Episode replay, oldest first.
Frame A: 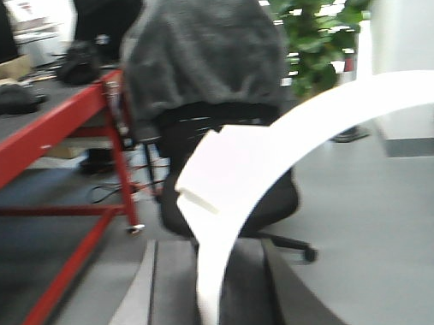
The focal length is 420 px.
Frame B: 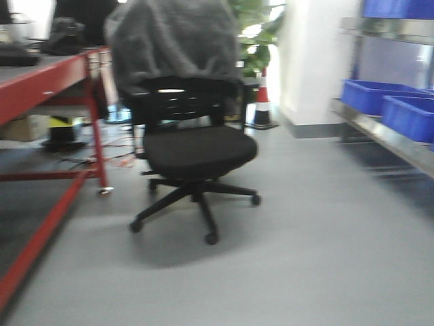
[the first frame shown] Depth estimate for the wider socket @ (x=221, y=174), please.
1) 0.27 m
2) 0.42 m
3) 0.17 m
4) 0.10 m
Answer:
4)
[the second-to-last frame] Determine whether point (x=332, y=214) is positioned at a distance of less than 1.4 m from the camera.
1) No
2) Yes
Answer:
1)
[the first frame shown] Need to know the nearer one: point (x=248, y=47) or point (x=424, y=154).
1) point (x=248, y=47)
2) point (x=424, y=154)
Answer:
1)
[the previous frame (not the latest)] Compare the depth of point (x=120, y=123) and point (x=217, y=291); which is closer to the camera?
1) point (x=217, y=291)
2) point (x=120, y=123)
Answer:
1)
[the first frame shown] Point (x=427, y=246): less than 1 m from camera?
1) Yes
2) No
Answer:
2)
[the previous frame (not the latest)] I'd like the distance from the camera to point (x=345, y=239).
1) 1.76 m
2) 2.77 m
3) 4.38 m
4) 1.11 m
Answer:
1)
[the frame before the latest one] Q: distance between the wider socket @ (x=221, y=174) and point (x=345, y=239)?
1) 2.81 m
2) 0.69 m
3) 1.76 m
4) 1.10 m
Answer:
3)
